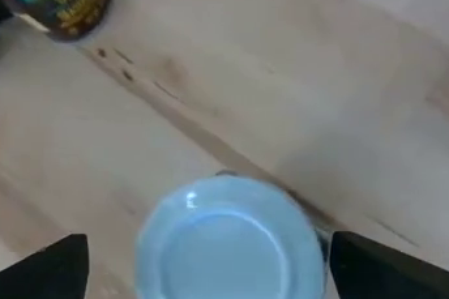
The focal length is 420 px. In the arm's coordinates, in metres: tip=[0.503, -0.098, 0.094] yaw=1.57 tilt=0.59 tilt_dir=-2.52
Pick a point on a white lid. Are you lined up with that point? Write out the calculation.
White lid: at (230, 264)
Where the gripper would land: (212, 250)
Error right in the image ≈ 0.007 m
Error up in the image ≈ -0.003 m
Image right, in the arm's axes = (cos(yaw), sin(yaw)) = (cos(1.57), sin(1.57)) = (0.001, 1.000)
Image up, in the arm's axes = (-sin(yaw), cos(yaw)) = (-1.000, 0.001)
Move = error right · image right + error up · image up = 0.007 · (0.001, 1.000) + (-0.003) · (-1.000, 0.001) = (0.003, 0.007) m
Goal = tip + move = (0.503, -0.098) + (0.003, 0.007) = (0.506, -0.091) m
Length of the move = √(0.003² + 0.007²) = 0.008 m
Lined up (within 0.02 m)? 0.008 < 0.02, so yes
